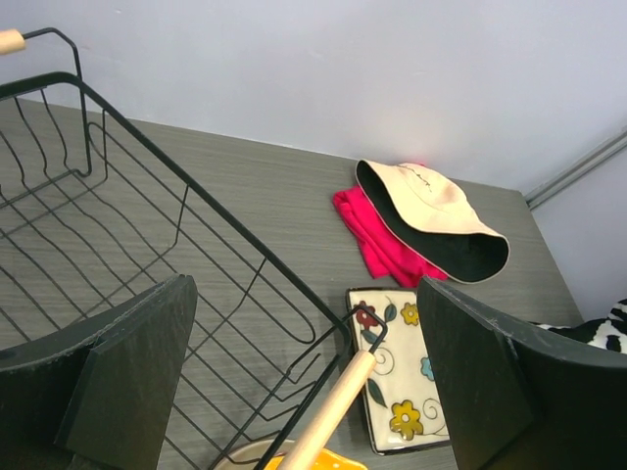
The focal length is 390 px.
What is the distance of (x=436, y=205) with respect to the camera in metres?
0.721

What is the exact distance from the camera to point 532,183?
3.054 feet

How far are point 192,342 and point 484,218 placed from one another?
66.0 centimetres

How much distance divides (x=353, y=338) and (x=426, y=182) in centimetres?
37.4

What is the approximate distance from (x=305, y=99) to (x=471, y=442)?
59.4 cm

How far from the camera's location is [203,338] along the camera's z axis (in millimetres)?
476

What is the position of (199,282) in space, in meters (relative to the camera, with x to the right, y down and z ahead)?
(-0.153, 0.060, 0.511)

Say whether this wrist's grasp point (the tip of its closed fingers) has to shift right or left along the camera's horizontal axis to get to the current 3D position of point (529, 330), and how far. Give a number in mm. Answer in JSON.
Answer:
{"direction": "right", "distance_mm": 54}

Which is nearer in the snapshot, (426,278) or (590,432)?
(590,432)

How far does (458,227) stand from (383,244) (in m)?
0.143

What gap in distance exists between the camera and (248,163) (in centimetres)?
65.2

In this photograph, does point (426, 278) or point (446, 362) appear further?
point (426, 278)

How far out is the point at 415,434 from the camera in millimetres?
477

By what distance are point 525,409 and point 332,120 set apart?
2.102ft

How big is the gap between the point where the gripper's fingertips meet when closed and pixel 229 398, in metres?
0.360

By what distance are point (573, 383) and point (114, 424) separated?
9.4 cm

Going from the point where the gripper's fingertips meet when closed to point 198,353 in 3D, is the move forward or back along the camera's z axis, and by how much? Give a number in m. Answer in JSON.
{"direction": "forward", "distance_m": 0.314}

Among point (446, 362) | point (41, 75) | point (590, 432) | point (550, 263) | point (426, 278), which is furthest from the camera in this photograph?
point (550, 263)

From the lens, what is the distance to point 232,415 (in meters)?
0.443

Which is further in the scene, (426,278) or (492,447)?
(426,278)

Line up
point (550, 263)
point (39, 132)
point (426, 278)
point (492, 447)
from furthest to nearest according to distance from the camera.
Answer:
point (550, 263)
point (39, 132)
point (426, 278)
point (492, 447)

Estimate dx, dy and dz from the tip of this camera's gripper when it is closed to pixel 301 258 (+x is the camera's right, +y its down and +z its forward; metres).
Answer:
(-0.017, 0.014, 0.447)

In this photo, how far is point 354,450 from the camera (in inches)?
18.85

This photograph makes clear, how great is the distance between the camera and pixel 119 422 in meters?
0.090

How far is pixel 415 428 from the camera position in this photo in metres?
0.483

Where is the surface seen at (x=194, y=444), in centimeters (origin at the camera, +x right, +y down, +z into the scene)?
(-13.0, 22.4, 41.3)

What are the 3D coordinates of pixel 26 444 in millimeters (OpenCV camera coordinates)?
(-48, 35, 64)
